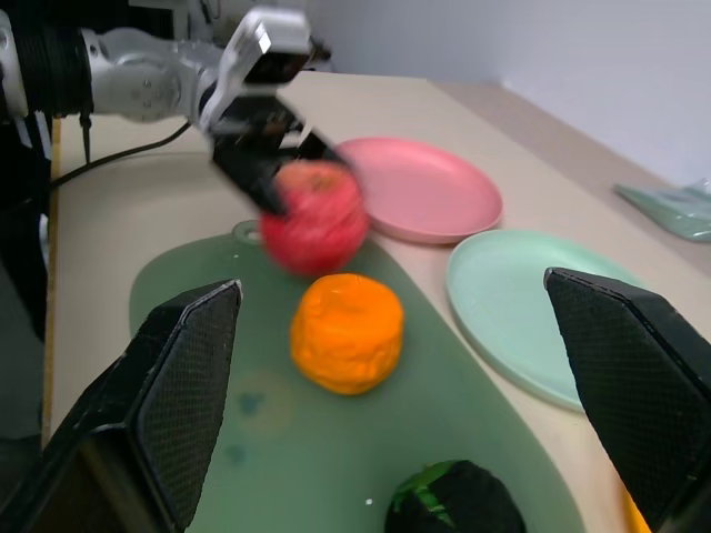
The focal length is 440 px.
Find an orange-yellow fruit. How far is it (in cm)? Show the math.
Pixel: (347, 327)
Endpoints: (332, 391), (361, 277)
Size in the image = sqrt((361 - 332)**2 + (391 - 277)**2) = 118 px
Actual size ~ 7.2 cm
Depth = focal length * actual size / size in the image = 440 * 7.2 / 118 = 26.8 cm
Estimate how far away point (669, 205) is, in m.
0.57
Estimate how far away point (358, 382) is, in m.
0.26
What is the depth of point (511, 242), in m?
0.44
